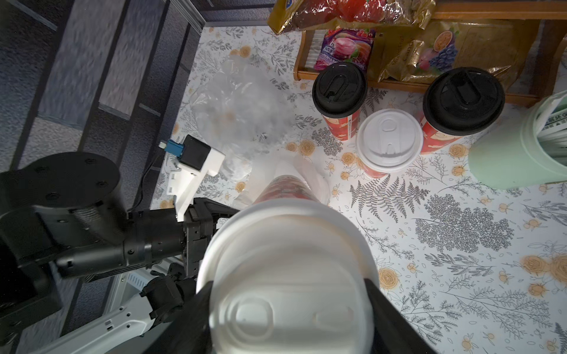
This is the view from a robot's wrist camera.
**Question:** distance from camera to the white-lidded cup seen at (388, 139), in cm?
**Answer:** 28.4 centimetres.

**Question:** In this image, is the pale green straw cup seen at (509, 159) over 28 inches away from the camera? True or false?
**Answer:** False.

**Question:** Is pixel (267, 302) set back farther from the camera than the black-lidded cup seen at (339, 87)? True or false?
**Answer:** False.

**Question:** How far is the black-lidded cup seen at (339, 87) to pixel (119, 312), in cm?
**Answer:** 55.2 centimetres.

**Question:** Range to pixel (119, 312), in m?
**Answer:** 0.377 metres.

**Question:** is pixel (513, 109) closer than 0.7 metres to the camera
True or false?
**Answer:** True.

